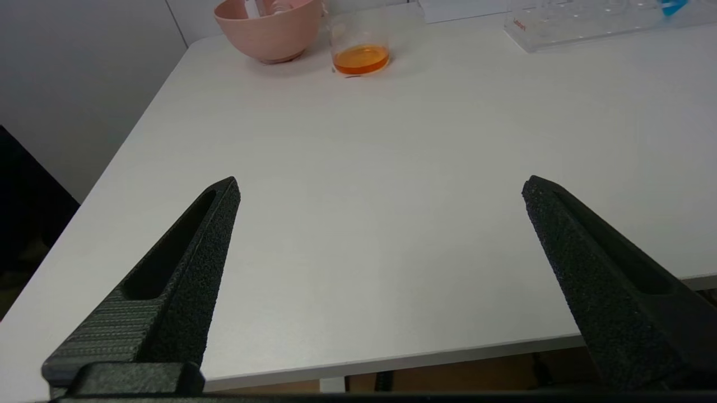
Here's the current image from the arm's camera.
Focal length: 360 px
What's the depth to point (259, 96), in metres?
0.447m.
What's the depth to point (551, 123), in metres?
0.334m.
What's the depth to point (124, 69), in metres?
0.671m.
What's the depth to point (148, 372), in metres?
0.058m.
